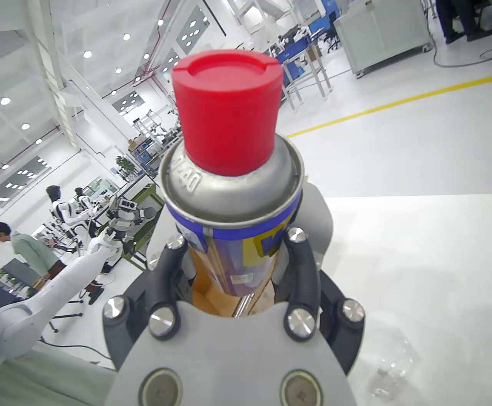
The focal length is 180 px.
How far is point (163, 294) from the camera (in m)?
0.068
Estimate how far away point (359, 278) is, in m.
0.367
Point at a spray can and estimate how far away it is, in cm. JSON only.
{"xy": [231, 182], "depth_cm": 7.0}
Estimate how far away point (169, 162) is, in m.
0.083
